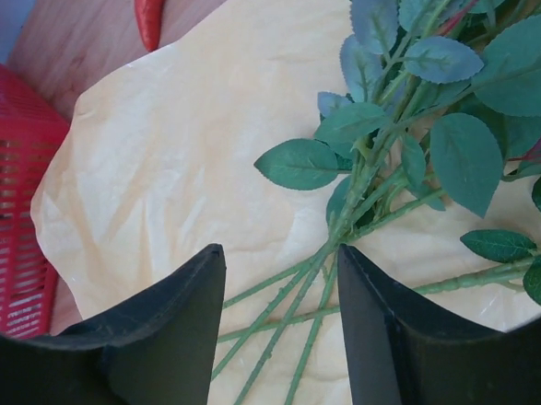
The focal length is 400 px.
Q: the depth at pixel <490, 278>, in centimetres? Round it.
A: 19 cm
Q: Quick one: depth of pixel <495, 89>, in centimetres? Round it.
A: 15 cm
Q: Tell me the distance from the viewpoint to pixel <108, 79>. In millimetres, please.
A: 368 mm
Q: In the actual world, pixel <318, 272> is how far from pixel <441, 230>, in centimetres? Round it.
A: 8 cm
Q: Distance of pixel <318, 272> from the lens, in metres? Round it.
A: 0.24 m
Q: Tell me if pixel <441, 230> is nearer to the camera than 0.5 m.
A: Yes
